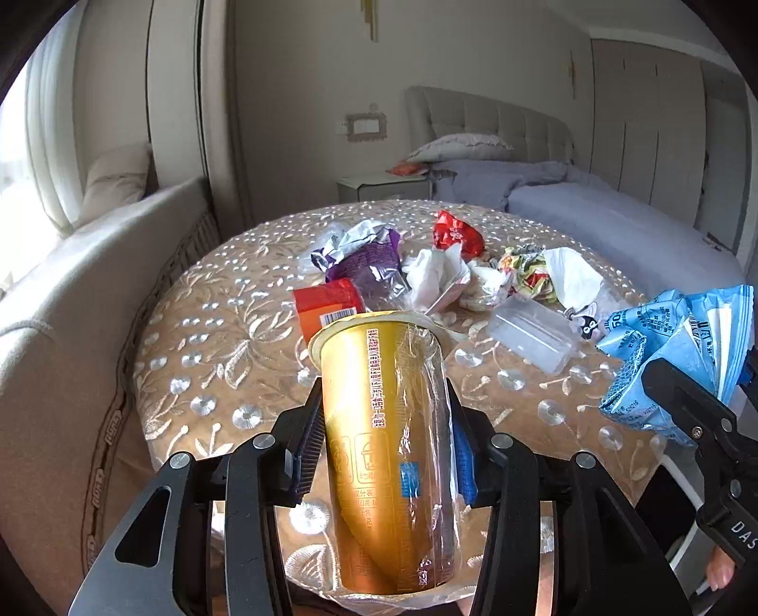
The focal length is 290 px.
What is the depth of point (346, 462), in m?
0.081
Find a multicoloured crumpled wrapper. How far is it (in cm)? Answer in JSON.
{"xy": [526, 269], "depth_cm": 29.2}
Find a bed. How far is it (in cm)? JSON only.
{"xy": [591, 213], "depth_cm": 88.0}
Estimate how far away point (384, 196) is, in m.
1.532
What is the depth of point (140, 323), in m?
0.334
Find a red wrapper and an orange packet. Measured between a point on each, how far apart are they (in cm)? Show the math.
Red wrapper: pixel (455, 233), depth ~ 34.3 cm
Orange packet: pixel (327, 303), depth ~ 24.8 cm
Gap across the image ~ 16.6 cm
Depth gap = 34.3 - 24.8 = 9.5 cm
Total distance = sqrt(gap across the image**2 + depth gap**2) = sqrt(16.6**2 + 9.5**2) = 19.1 cm
